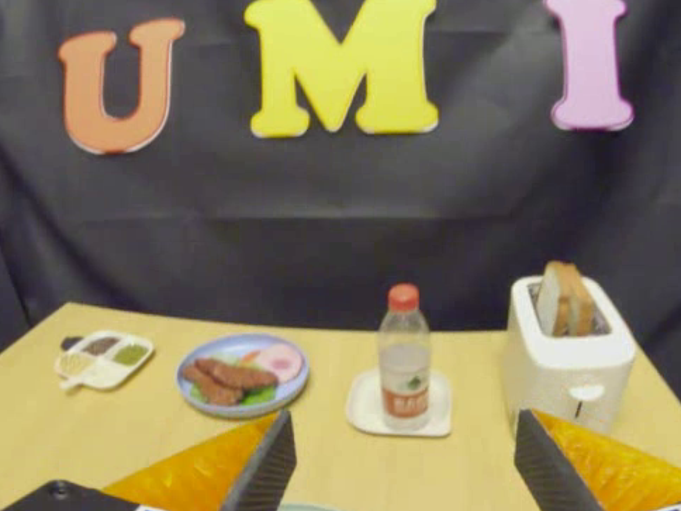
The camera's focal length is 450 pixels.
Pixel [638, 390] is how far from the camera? about 49.8 cm
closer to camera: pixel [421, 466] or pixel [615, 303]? pixel [421, 466]
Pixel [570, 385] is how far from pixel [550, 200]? about 45.5 cm
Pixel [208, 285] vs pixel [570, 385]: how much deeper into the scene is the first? about 49.4 cm
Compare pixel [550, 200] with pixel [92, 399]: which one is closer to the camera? pixel [92, 399]
